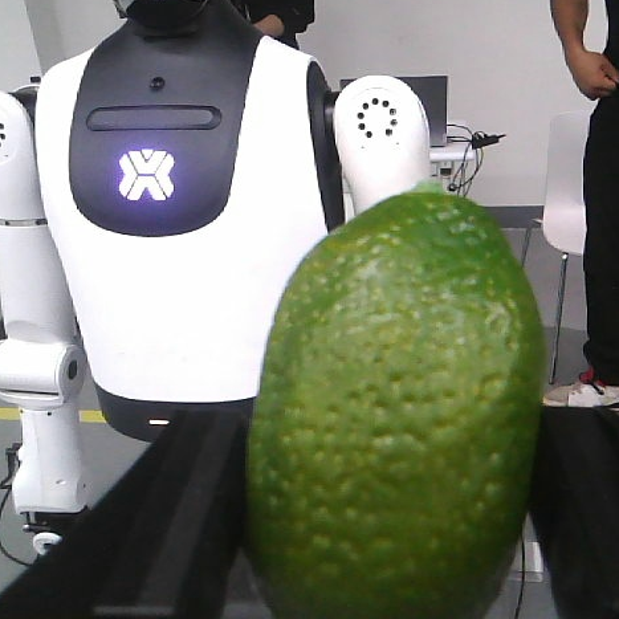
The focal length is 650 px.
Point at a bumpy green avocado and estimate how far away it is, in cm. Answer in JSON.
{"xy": [396, 422], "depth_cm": 9.6}
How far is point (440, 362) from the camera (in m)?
0.098
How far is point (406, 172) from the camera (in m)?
0.692
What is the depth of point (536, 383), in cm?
10.6
